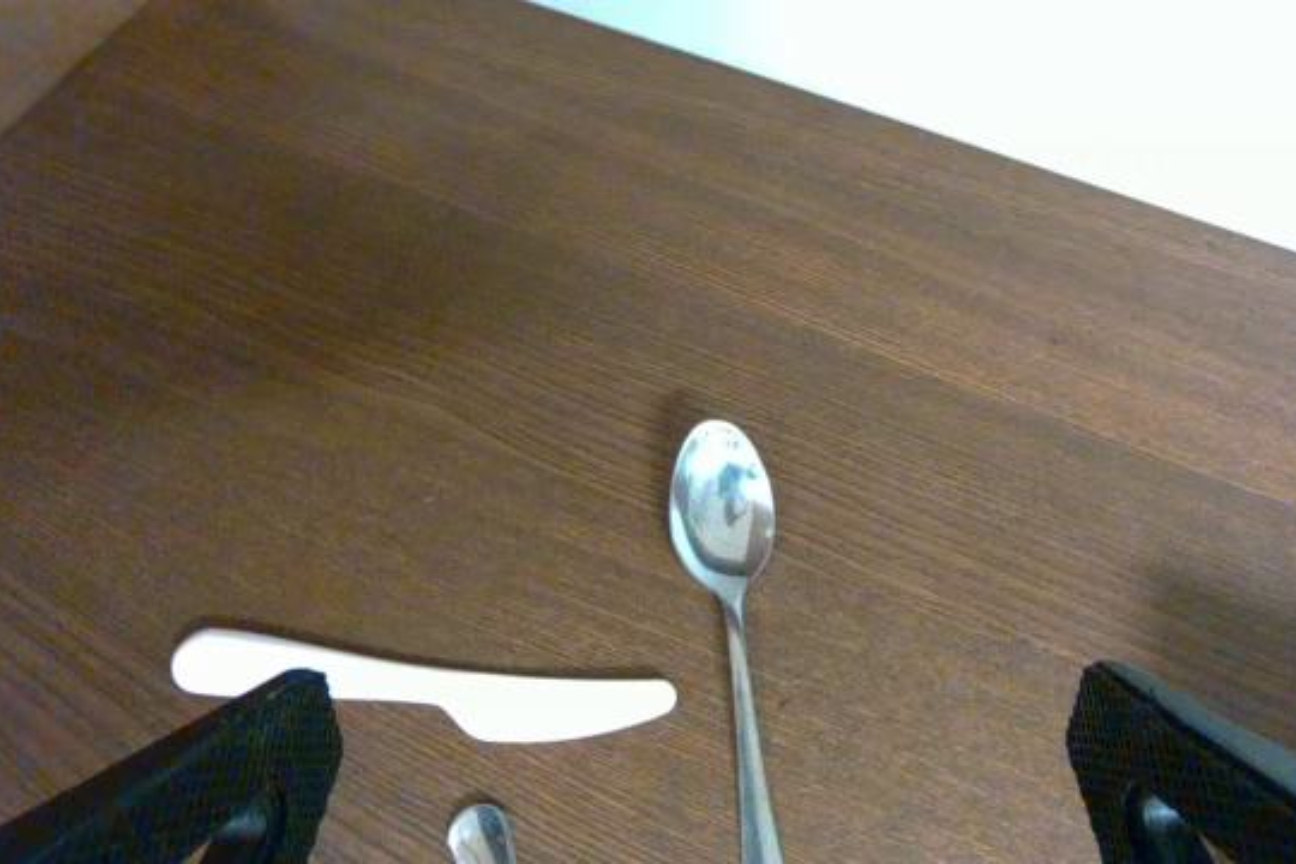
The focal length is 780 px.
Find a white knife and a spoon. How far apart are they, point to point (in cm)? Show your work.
White knife: pixel (512, 709), depth ~ 27.6 cm
Spoon: pixel (721, 483), depth ~ 29.6 cm
Difference across the image ~ 10.9 cm
Depth difference = 29.6 - 27.6 = 2.0 cm
Total distance = sqrt(difference across the image**2 + depth difference**2) = sqrt(10.9**2 + 2.0**2) = 11.1 cm
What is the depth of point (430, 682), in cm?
27.9
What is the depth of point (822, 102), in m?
0.420
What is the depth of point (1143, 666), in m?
0.297
